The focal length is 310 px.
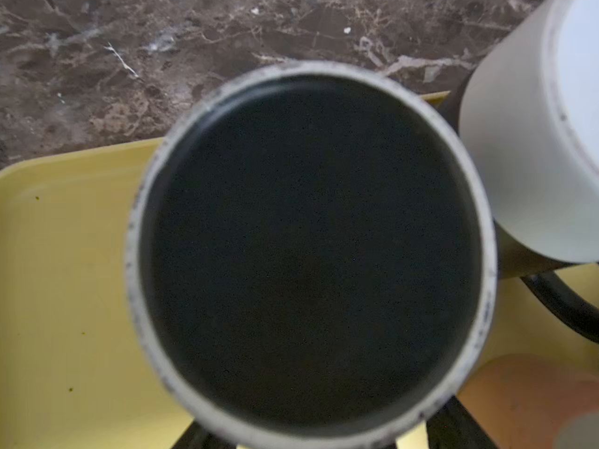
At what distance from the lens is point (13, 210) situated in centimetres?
16.8

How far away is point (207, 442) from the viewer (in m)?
0.073

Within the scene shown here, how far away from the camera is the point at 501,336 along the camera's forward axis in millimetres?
152

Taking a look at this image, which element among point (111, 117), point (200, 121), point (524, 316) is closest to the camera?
point (200, 121)

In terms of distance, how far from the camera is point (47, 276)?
164mm

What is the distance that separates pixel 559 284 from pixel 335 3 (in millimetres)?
189

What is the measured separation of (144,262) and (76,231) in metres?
0.129

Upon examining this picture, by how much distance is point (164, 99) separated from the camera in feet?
0.597

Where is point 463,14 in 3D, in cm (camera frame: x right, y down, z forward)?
(10.2, -12.2, 18.7)

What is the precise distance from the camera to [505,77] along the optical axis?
78 millimetres

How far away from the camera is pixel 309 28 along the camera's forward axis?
0.616 ft

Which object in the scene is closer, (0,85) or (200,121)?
(200,121)

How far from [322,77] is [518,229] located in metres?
0.070

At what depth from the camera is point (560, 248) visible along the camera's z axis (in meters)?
0.084

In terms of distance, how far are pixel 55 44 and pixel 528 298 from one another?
28.7 centimetres

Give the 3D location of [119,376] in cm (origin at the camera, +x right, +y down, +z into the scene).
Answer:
(-8.3, 6.7, 15.5)

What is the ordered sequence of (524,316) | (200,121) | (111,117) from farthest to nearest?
(111,117) → (524,316) → (200,121)

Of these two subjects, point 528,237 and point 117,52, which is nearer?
point 528,237

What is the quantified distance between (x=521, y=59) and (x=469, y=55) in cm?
13.3

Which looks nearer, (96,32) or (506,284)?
(506,284)

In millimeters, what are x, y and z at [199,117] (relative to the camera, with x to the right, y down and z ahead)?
(-21, -21, 70)

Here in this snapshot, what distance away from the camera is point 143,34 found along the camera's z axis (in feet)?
0.621

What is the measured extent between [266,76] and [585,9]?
76mm
